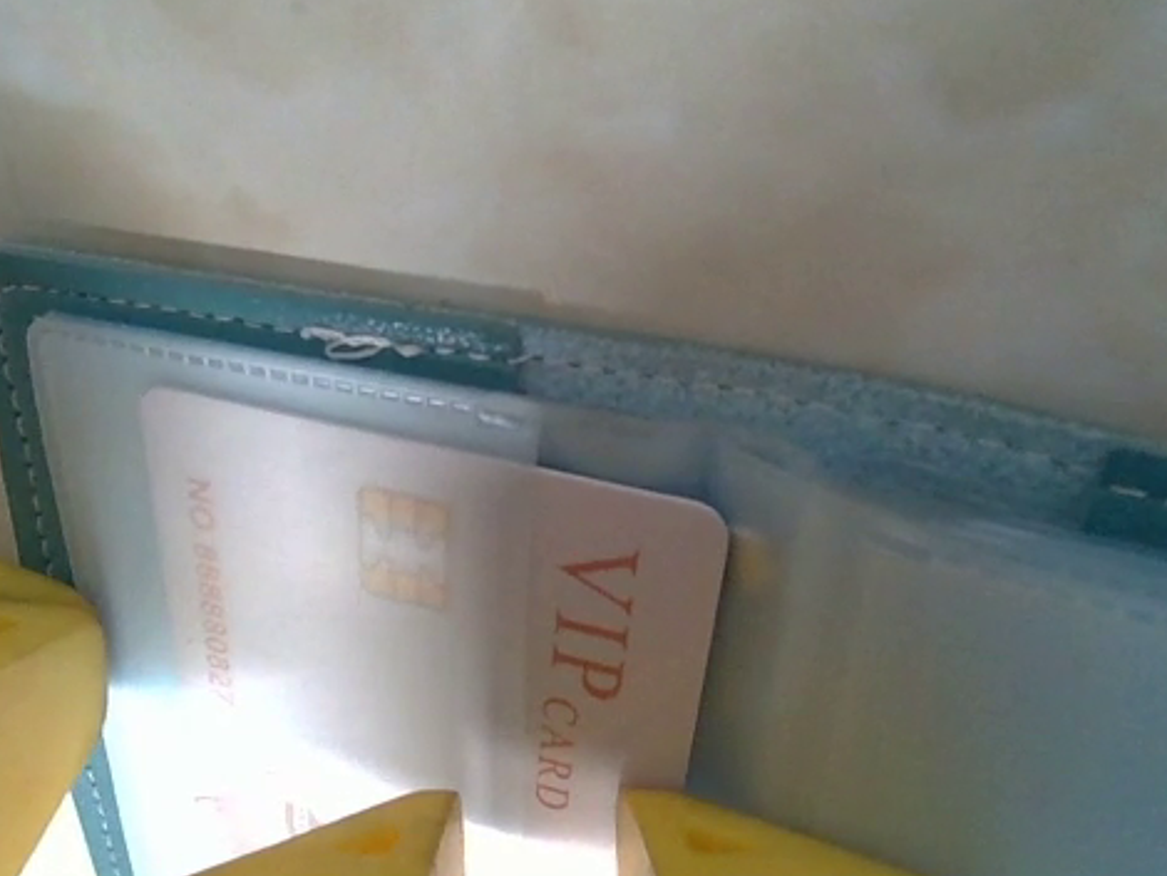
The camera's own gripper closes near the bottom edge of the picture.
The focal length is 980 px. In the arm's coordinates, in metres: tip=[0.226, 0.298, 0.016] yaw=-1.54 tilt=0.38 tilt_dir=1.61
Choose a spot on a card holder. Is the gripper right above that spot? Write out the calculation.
Card holder: pixel (1011, 673)
Spot straight below the gripper: (550, 826)
Gap right in the image ≈ 0.036 m
Gap up in the image ≈ 0.029 m
Image right, in the arm's axes = (cos(yaw), sin(yaw)) = (cos(-1.54), sin(-1.54)) = (0.031, -1.000)
Image up, in the arm's axes = (-sin(yaw), cos(yaw)) = (1.000, 0.031)
Move = gap right × image right + gap up × image up = 0.036 × (0.031, -1.000) + 0.029 × (1.000, 0.031) = (0.030, -0.035) m
Goal = tip + move = (0.226, 0.298) + (0.030, -0.035) = (0.256, 0.263) m
Length of the move = √(0.030² + (-0.035)²) = 0.046 m
Lined up (within 0.02 m)? 0.046 ≥ 0.02, so no
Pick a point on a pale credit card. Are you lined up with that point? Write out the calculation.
Pale credit card: pixel (408, 616)
Spot straight below the gripper: (550, 826)
Gap right in the image ≈ -0.014 m
Gap up in the image ≈ 0.021 m
Image right, in the arm's axes = (cos(yaw), sin(yaw)) = (cos(-1.54), sin(-1.54)) = (0.031, -1.000)
Image up, in the arm's axes = (-sin(yaw), cos(yaw)) = (1.000, 0.031)
Move = gap right × image right + gap up × image up = -0.014 × (0.031, -1.000) + 0.021 × (1.000, 0.031) = (0.021, 0.015) m
Goal = tip + move = (0.226, 0.298) + (0.021, 0.015) = (0.247, 0.313) m
Length of the move = √(0.021² + 0.015²) = 0.026 m
Lined up (within 0.02 m)? 0.026 ≥ 0.02, so no
